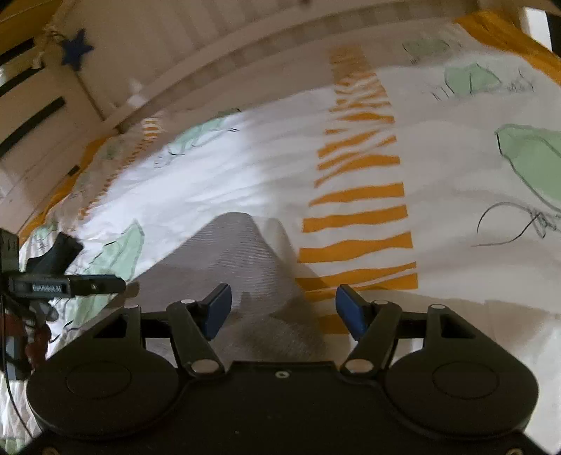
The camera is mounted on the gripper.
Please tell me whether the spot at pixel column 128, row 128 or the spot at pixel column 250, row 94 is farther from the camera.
The spot at pixel column 128, row 128

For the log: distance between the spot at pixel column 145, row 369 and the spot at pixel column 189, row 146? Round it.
0.60 m

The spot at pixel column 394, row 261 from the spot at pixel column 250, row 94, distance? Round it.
0.64 m

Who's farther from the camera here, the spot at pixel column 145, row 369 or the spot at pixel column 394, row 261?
The spot at pixel column 394, row 261

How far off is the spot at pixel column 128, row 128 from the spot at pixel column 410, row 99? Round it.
1.28 m

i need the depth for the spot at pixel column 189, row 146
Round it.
0.57 m

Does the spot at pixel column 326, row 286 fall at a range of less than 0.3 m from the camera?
Yes

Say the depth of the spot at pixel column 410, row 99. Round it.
0.31 m

